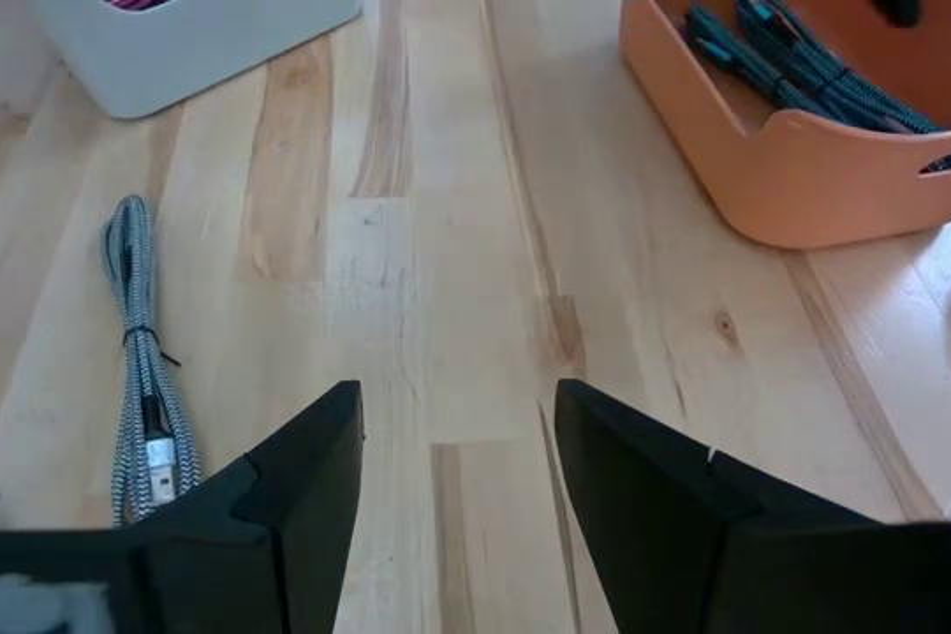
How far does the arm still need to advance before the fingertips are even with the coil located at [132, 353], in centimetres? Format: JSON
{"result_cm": 11.3}
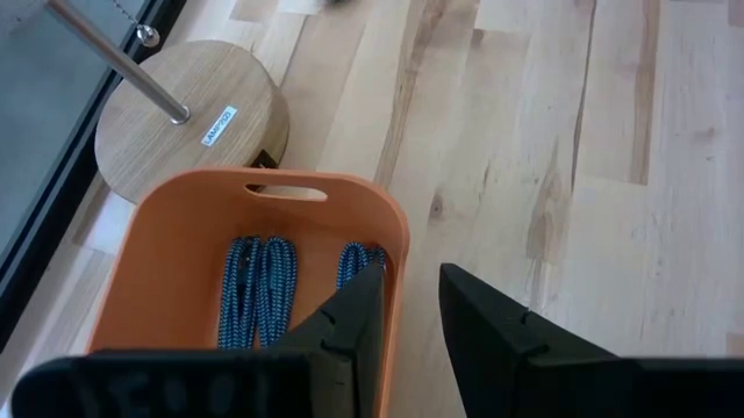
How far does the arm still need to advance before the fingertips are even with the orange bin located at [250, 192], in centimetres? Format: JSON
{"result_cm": 11.1}
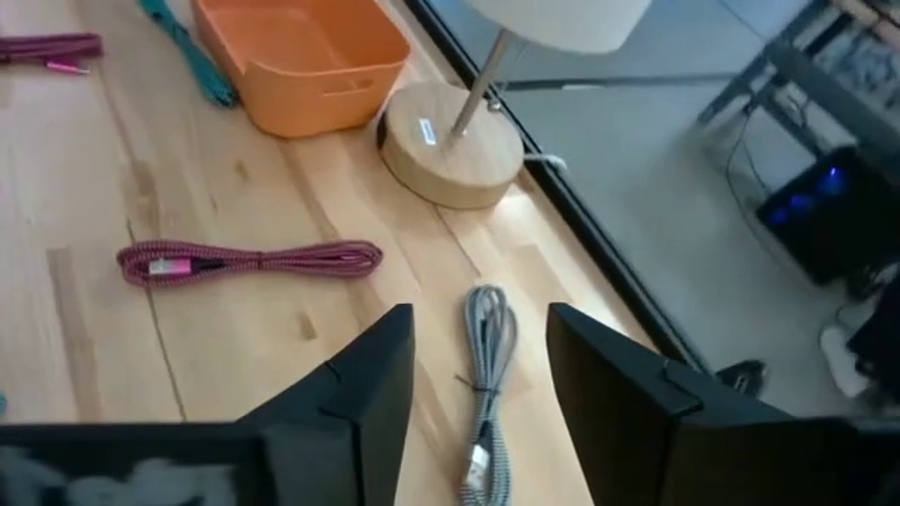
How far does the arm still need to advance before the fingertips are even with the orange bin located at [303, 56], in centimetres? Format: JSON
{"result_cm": 40.2}
